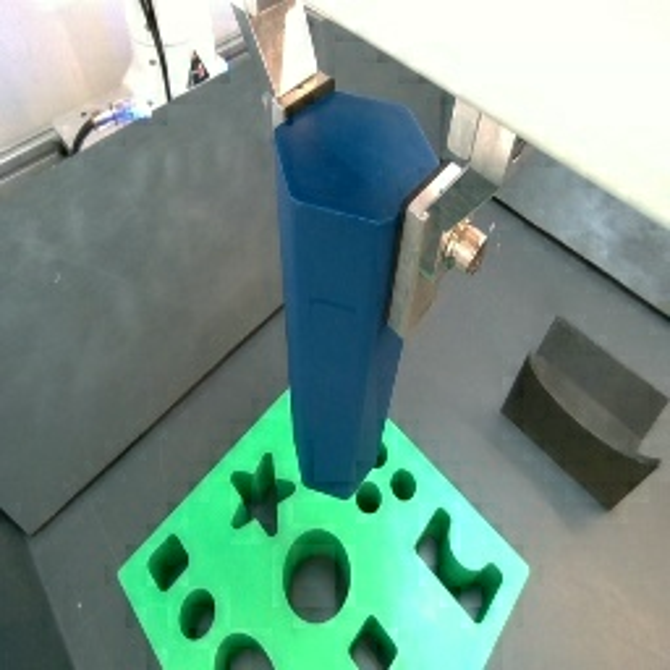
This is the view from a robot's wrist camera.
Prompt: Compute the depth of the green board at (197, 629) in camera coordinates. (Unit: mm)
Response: About 323 mm from the camera.

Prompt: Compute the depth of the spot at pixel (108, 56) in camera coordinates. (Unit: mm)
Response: About 771 mm from the camera.

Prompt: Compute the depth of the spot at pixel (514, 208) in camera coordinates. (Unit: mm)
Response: About 595 mm from the camera.

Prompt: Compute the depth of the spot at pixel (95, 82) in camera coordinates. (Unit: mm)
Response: About 772 mm from the camera.

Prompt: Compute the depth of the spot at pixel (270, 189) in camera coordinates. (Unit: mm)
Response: About 491 mm from the camera.

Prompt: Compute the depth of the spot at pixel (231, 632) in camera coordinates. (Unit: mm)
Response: About 294 mm from the camera.

